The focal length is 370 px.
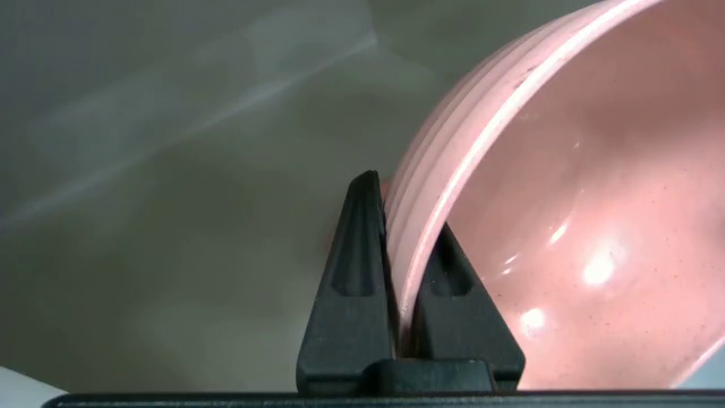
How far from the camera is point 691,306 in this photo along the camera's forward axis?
0.504 ft

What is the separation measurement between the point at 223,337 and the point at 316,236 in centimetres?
12.8

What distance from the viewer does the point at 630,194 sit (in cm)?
15.7

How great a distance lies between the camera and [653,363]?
155 millimetres

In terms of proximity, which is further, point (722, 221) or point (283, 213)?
point (283, 213)

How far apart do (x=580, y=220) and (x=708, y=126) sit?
0.180 ft

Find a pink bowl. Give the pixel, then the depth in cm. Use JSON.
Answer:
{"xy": [566, 227], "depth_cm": 16.1}

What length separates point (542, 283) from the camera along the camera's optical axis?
6.38 inches

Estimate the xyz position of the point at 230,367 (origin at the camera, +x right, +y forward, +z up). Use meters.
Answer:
(-0.112, 0.308, -0.136)

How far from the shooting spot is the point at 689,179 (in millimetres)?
149

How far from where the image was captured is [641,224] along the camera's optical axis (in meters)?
0.16

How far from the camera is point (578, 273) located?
162mm

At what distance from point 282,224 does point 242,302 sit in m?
0.09

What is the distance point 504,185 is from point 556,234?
0.04 meters

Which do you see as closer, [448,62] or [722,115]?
[722,115]

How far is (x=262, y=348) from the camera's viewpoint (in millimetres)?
314

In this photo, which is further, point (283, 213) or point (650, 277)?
point (283, 213)

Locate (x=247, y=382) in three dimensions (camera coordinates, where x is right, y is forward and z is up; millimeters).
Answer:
(-94, 298, -143)
